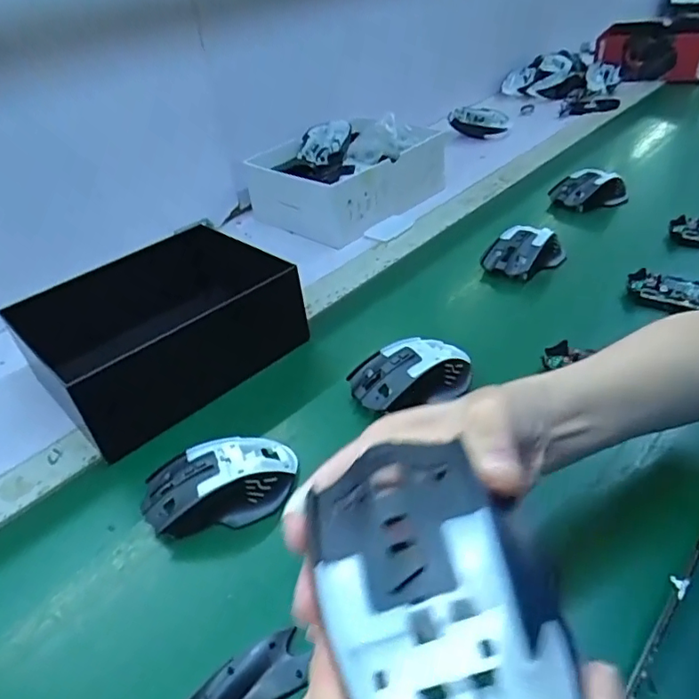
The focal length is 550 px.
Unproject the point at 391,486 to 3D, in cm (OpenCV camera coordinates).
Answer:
(1.4, 4.5, 18.0)

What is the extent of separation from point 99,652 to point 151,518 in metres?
0.088

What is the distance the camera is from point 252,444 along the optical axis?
0.435m

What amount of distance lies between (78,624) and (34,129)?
0.659 meters

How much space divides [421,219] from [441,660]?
0.686 m

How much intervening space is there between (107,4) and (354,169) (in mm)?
373

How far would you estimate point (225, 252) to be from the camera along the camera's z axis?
1.904ft

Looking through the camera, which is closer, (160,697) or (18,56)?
(160,697)

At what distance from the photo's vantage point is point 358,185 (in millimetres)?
717

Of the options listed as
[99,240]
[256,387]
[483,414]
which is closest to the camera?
[483,414]

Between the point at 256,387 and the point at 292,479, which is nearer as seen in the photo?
the point at 292,479

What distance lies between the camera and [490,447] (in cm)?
18.5

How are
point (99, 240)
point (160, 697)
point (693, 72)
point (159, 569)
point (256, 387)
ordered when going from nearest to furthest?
point (160, 697) → point (159, 569) → point (256, 387) → point (99, 240) → point (693, 72)

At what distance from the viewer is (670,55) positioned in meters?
1.126

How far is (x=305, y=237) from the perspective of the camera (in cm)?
78.2

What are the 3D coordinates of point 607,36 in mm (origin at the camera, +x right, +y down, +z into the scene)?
(524, -634, 1112)

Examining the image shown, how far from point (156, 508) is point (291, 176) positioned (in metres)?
0.479

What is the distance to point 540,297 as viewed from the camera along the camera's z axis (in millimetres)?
630

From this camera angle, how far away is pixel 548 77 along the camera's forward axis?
1.185 m

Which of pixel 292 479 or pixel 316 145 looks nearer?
pixel 292 479

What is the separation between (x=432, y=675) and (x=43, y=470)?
0.435 m

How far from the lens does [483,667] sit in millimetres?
137

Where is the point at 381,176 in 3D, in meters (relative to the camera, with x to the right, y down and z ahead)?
(0.044, -0.234, 0.741)
